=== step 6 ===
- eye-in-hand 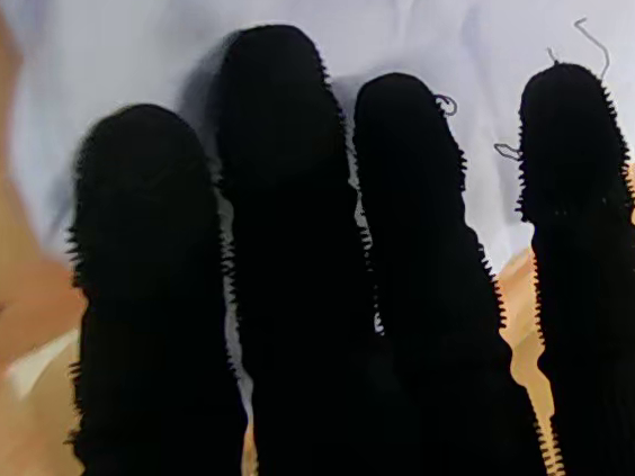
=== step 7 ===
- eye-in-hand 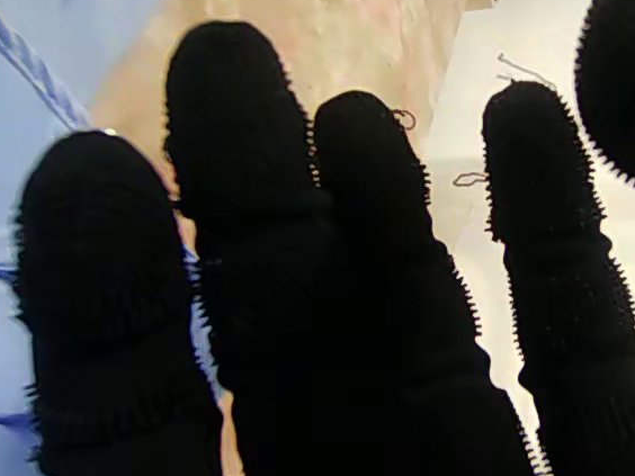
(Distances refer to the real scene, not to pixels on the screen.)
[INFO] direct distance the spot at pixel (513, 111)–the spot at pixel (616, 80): 4.7 cm
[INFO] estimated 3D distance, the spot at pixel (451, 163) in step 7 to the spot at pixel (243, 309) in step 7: 51.6 cm
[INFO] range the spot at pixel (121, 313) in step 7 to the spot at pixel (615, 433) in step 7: 7.2 cm
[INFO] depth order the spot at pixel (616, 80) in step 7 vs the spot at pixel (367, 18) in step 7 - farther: The spot at pixel (367, 18) in step 7
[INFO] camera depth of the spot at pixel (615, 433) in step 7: 8.8 cm
